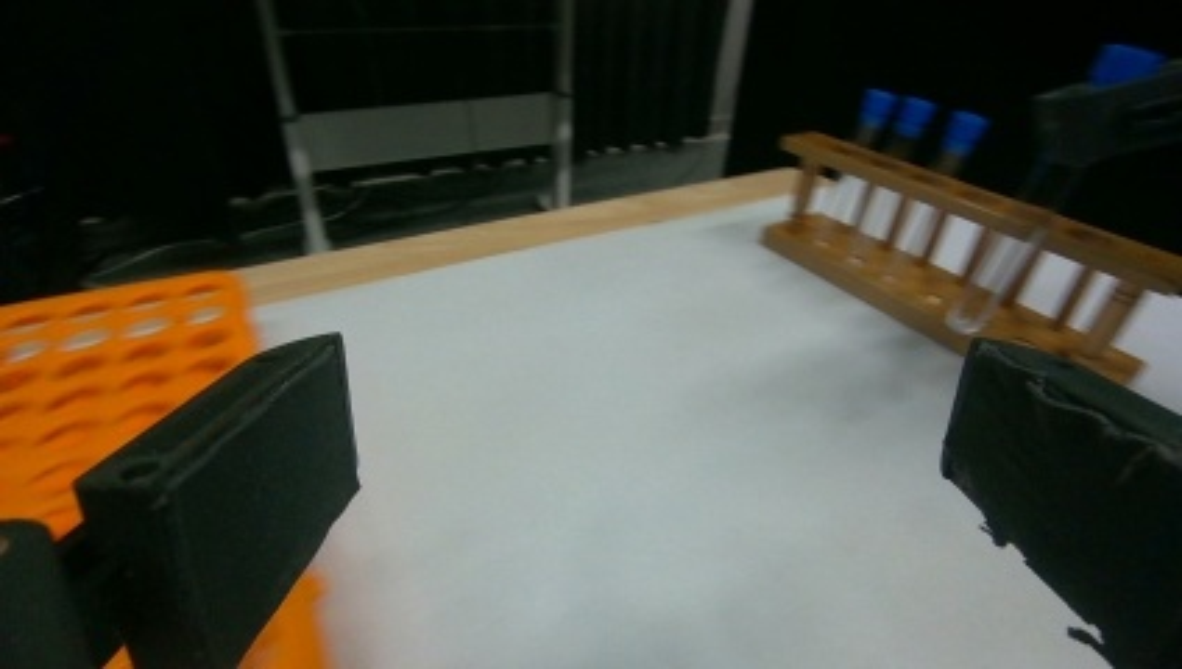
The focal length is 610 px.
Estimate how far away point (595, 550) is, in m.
0.242
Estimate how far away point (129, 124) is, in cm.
142.0
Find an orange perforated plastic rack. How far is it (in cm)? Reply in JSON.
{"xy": [112, 352], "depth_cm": 25.5}
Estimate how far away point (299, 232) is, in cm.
183.5
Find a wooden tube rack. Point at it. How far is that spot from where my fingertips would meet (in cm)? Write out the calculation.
Where the fingertips would meet: at (642, 375), depth ≈ 11.4 cm
Wooden tube rack: at (918, 291), depth ≈ 40.2 cm
Forward = object depth - fingertip depth = 40.2 - 11.4 = 28.8 cm
Right of the fingertips ≈ 20.8 cm
Down from the fingertips ≈ -3.7 cm
Straight-line distance = √(forward² + right² + down²) = √(28.8² + 20.8² + (-3.7)²) = 35.7 cm
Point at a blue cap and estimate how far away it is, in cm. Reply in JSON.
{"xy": [1127, 62], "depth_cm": 20.9}
